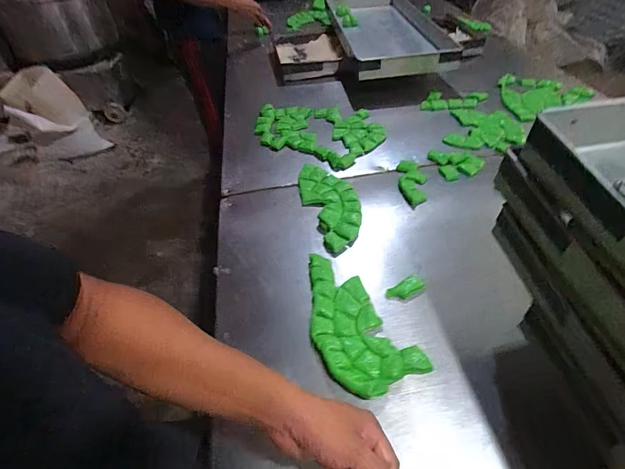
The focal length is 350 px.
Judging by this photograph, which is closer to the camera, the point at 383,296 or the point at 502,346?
the point at 502,346

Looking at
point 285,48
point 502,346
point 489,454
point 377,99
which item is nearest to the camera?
point 489,454

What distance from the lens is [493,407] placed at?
0.516m

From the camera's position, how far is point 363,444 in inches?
13.06

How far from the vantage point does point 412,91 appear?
123.4 centimetres

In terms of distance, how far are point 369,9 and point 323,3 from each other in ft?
0.833

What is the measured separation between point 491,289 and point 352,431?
400 millimetres

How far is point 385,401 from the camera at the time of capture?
523 millimetres

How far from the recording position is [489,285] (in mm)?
616

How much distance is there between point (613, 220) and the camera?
0.333 m

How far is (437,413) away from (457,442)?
0.134 feet

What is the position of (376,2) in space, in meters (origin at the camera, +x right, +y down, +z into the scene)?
(0.355, -1.275, 1.864)

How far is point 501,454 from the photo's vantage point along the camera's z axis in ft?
1.548

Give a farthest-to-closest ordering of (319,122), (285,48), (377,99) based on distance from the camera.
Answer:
1. (285,48)
2. (377,99)
3. (319,122)

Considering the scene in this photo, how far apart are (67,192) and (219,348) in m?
2.651

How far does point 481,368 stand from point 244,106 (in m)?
1.459

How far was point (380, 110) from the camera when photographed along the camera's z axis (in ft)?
3.632

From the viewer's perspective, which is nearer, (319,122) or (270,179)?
(270,179)

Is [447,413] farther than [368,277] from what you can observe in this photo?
No

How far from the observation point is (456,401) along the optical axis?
516 millimetres

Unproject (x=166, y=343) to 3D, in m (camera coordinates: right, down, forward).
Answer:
(-0.140, 0.105, 0.352)

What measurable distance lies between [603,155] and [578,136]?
0.052 m

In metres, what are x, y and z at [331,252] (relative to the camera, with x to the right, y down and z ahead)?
(0.039, 0.036, 0.711)
